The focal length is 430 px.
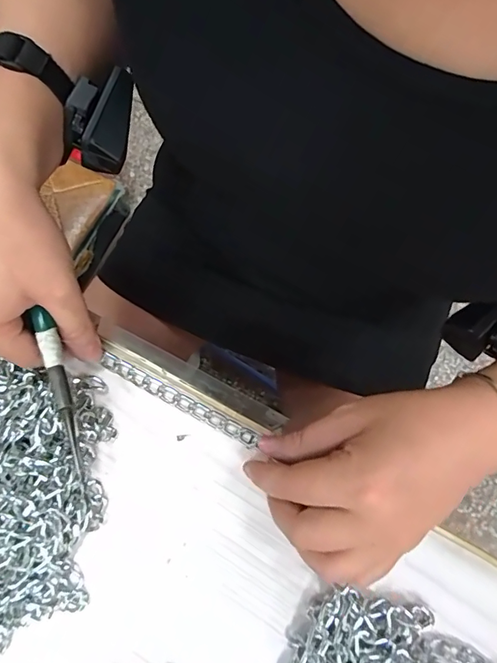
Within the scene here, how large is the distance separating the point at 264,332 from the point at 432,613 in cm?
31.0

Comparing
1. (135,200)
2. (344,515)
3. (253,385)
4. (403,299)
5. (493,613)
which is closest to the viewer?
(344,515)

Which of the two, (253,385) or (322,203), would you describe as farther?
(253,385)

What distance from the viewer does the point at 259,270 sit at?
517mm

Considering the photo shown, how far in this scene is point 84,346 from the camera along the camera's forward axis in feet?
0.947

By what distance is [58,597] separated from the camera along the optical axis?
0.894 feet

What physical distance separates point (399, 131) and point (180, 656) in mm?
483

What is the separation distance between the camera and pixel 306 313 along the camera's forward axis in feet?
1.647

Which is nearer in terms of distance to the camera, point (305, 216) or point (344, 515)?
point (344, 515)

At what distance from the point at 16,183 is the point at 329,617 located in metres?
0.310

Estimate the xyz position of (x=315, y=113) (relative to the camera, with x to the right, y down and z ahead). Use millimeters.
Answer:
(73, -238, 463)

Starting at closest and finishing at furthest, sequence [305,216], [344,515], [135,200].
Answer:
1. [344,515]
2. [305,216]
3. [135,200]

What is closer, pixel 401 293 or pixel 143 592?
pixel 143 592

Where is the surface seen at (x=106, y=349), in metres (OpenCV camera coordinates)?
(-0.102, 0.012, 0.310)

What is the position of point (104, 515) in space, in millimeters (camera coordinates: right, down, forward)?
(-94, 120, 286)

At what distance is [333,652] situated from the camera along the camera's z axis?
0.845 feet

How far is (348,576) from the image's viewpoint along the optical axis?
0.241 meters

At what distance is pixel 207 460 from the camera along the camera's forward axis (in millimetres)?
298

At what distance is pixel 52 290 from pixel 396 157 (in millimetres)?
369

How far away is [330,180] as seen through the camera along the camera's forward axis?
48.1 centimetres

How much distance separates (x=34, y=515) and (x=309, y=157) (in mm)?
425

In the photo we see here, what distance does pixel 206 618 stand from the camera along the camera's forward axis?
277 millimetres

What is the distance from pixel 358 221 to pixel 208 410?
29.0cm
